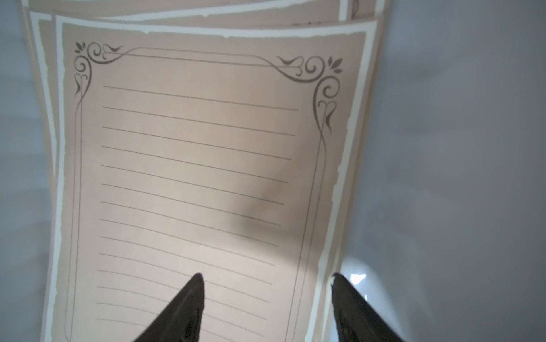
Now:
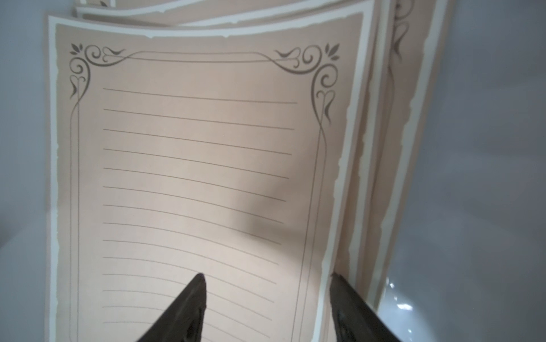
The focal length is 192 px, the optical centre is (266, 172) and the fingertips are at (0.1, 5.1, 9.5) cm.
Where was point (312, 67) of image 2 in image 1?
[315, 77]
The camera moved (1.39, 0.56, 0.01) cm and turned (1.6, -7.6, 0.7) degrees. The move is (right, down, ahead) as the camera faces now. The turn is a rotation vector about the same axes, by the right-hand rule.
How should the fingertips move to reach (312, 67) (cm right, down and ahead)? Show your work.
Same point in image 1: (315, 77)
Lens distortion: small
With the camera's turn undone = (315, 77) rotated by (-1.6, 7.6, -0.7) degrees = (341, 79)
Parallax in x = 341 − 312 = 29 px
Pixels from centre = 341 − 266 = 75 px
Depth = (focal length × move right − pixels from centre × move ahead) ÷ parallax = (192 × 1.39 − 75 × 0.01) ÷ 29 = (266.88 − 0.75) ÷ 29 = 266.13 ÷ 29 = 9.2 cm
Right of the camera ≈ 2.2 cm
Down from the camera ≈ -4.6 cm
Offset = (right, down, depth) − fingertips = (2.2, -4.6, 9.2) − (0.1, 5.1, 9.5) = (2.1, -9.7, -0.3) cm
Would closing now pinch that exact spot? no
